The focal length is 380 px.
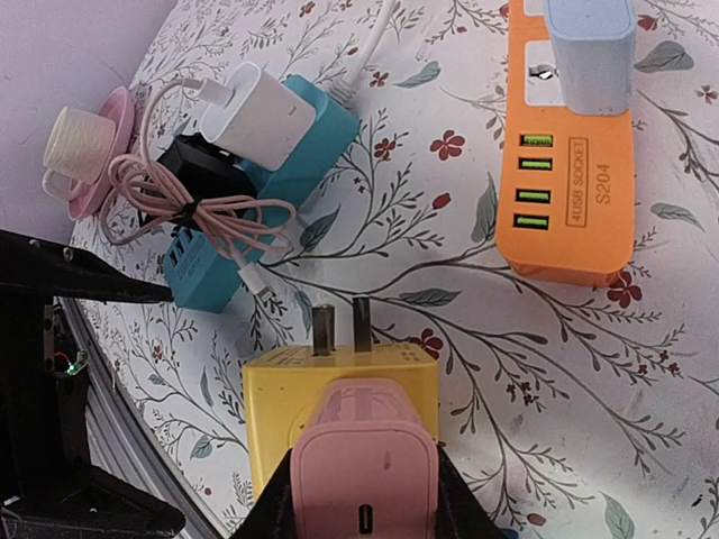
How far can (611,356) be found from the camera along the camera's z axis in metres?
0.123

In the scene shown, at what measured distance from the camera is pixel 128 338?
1.044 ft

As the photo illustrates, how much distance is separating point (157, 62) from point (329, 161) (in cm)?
41.8

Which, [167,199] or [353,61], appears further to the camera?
[353,61]

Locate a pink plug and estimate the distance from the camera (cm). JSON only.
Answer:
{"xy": [365, 460], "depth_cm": 6.6}

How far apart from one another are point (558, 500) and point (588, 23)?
169 millimetres

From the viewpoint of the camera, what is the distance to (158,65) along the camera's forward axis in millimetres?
429

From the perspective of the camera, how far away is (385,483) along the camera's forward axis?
66 mm

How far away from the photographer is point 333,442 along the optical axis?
0.066 m

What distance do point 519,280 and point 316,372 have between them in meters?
0.093

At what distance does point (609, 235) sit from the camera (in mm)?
106

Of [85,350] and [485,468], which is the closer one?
[485,468]

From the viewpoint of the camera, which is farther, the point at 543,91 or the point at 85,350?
the point at 85,350

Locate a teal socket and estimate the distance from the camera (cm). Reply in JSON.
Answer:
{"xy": [258, 172], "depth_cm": 20.0}

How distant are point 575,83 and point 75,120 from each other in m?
0.548

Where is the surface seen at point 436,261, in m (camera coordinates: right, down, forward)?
(0.034, -0.003, 0.171)

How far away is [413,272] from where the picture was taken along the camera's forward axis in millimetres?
176

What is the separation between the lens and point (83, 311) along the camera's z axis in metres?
0.409

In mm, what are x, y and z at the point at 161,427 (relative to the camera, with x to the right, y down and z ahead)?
(-165, 132, 268)
